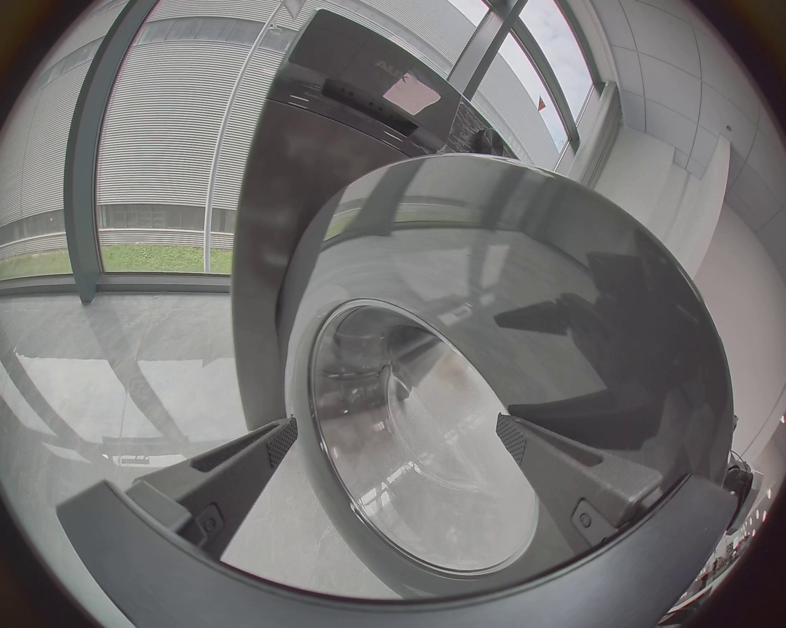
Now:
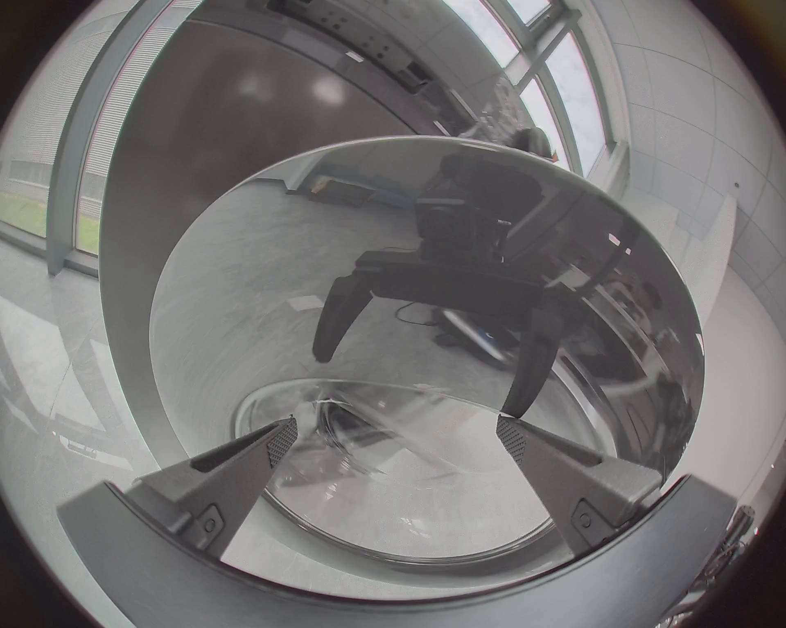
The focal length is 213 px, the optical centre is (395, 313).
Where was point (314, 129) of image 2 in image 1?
[365, 164]
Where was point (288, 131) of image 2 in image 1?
[352, 167]
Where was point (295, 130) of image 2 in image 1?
[356, 166]
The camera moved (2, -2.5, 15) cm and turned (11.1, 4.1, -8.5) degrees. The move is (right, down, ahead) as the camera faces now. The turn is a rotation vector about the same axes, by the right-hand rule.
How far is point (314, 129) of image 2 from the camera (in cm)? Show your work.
Match in image 1: (365, 164)
Lens distortion: too large to triangulate
Depth: about 10.1 cm
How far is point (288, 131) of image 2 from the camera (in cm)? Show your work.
Match in image 1: (352, 167)
Lens distortion: too large to triangulate
Depth: about 9.5 cm
